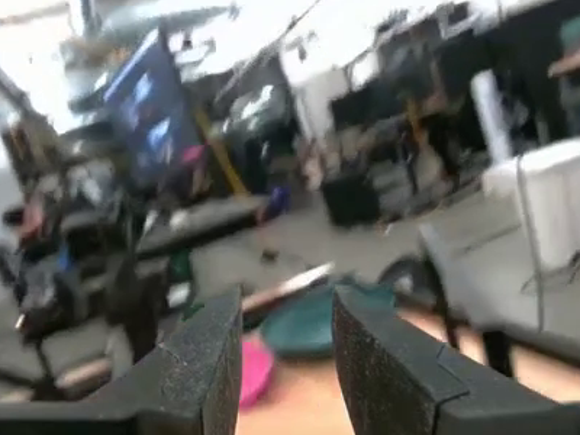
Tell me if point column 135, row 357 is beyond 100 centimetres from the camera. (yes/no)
No.
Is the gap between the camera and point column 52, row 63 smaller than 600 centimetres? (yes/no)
Yes.
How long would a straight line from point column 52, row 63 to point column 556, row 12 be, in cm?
Approx. 430.2 centimetres.
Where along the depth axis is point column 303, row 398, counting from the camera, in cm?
Approx. 53.4 centimetres.
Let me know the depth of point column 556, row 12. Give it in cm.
Approx. 410.6 centimetres.
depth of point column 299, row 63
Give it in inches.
Approx. 187.8 inches.
